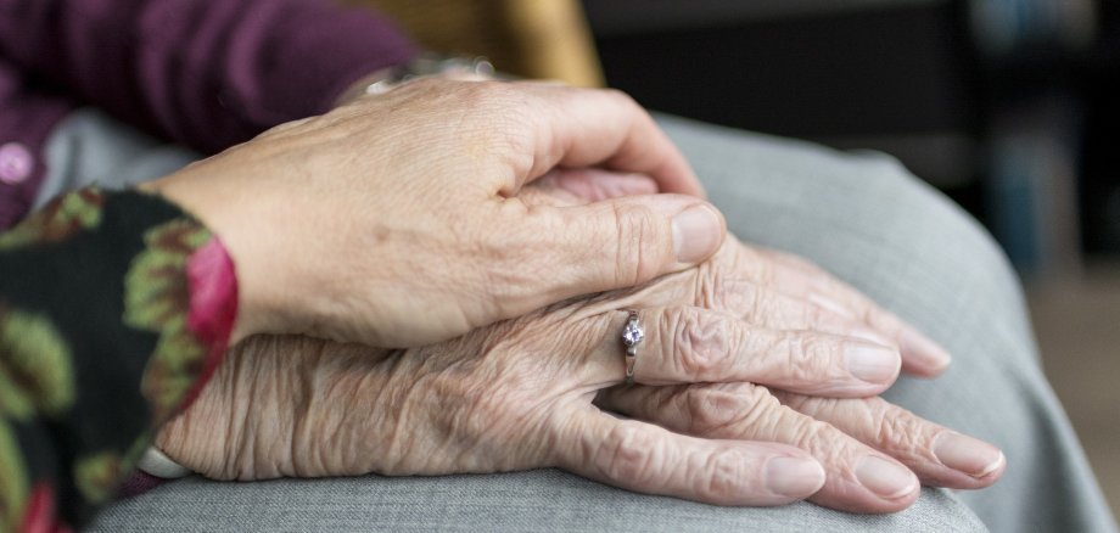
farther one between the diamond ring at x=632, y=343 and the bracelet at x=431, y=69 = the bracelet
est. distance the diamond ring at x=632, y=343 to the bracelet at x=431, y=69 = 13.4 centimeters
